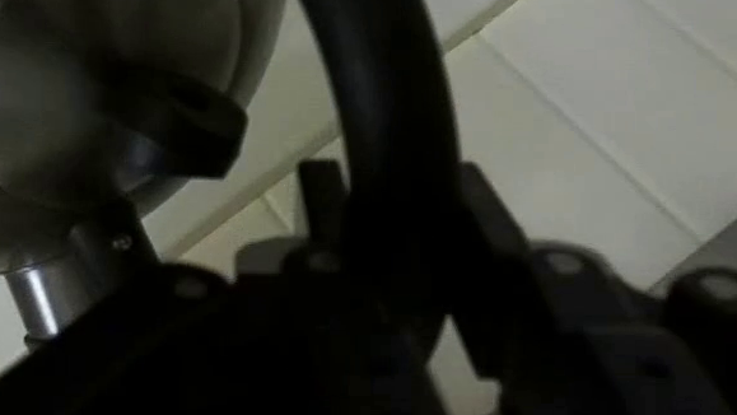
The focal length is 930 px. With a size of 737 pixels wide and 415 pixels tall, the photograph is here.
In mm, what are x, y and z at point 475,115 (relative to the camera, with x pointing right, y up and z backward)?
(61, 55, -561)

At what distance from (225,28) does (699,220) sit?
359mm

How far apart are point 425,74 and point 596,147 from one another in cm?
41.6

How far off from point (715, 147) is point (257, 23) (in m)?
0.363

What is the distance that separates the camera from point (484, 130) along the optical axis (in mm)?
556

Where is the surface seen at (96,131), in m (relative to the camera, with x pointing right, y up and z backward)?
(-0.062, 0.017, -0.208)

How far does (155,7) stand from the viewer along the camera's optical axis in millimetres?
202

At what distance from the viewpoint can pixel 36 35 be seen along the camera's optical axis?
189 mm

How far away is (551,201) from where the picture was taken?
0.532 m

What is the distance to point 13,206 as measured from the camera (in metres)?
0.214

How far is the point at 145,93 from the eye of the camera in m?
0.190

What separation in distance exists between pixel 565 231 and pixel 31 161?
14.45 inches

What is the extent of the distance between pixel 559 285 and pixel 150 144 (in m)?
0.092

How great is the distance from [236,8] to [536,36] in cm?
37.9

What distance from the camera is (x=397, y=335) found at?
0.107m

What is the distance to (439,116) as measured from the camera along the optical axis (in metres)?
0.142

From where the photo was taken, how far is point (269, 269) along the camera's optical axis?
0.134 m

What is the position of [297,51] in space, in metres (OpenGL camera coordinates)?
(-0.047, 0.102, -0.603)
